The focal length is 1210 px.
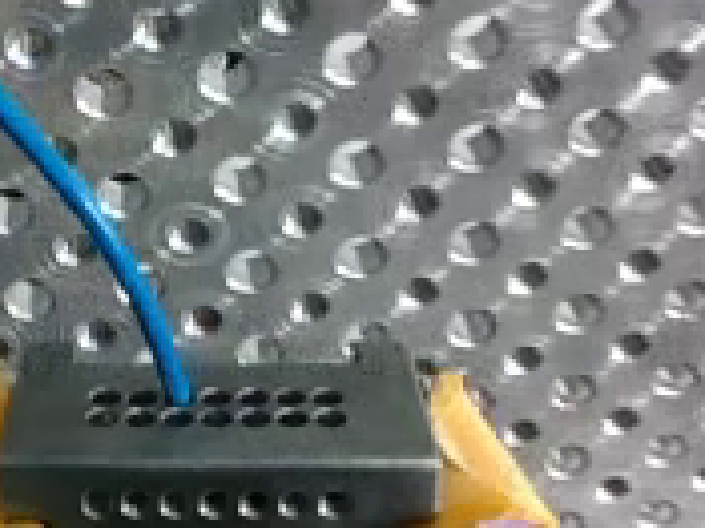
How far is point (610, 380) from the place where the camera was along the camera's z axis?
247 mm

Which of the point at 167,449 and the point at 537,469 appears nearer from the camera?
the point at 167,449

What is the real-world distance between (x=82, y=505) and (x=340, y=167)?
107 mm

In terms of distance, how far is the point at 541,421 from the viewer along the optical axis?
0.251 meters

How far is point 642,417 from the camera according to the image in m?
0.254

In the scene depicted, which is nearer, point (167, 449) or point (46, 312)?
point (167, 449)

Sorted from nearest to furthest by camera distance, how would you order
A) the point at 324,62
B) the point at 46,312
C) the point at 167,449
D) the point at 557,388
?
the point at 167,449, the point at 324,62, the point at 46,312, the point at 557,388

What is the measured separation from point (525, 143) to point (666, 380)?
6.8 centimetres

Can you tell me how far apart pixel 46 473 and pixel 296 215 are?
4.31 inches

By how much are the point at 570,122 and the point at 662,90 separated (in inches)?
0.60

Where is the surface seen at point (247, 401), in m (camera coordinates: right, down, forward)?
(-0.010, 0.013, 0.119)

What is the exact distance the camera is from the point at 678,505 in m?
0.273

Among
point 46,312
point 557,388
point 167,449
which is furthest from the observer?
point 557,388

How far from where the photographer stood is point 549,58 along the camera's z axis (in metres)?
0.200

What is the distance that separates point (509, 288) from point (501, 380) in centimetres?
2.3

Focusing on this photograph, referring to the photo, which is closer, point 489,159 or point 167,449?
point 167,449

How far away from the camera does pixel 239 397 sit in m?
0.118

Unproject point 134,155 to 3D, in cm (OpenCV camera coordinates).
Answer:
(-3.6, -1.8, 19.8)

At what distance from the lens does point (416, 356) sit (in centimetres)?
23.5

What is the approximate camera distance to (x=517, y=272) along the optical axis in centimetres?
22.8

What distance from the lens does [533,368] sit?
242mm

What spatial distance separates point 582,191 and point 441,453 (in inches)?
4.14

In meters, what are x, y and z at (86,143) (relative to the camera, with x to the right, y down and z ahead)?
(-0.043, -0.020, 0.195)
